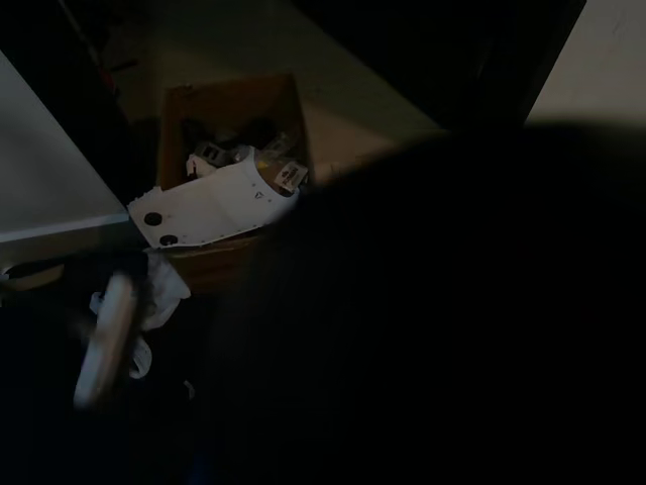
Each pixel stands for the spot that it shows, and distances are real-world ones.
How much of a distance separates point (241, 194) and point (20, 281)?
0.393m

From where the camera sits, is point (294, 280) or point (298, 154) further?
point (298, 154)

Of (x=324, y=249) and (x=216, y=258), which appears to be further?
(x=216, y=258)

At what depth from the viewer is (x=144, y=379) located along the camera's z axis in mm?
569

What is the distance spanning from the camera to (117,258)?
63.8 cm

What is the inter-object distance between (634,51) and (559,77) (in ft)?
0.295

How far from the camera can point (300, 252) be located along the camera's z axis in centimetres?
16.7

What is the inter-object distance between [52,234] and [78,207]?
74mm

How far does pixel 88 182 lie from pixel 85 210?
6.5 cm

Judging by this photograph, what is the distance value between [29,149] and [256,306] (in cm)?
51.2

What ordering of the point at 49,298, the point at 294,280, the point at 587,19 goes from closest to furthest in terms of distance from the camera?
the point at 294,280
the point at 587,19
the point at 49,298

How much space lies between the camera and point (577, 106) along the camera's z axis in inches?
22.60

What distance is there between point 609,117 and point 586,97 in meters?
0.070

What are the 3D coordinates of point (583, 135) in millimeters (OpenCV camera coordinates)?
(112, -44, 170)

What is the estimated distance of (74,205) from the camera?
0.605 m

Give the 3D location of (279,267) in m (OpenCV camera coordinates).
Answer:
(-0.016, 0.011, 0.165)

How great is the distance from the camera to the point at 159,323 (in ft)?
1.988

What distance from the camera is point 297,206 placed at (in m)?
0.181

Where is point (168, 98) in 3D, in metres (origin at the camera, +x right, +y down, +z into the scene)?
(-0.253, -0.238, 0.691)

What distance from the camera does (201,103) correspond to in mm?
727

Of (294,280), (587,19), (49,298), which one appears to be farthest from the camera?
(49,298)

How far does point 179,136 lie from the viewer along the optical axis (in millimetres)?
707
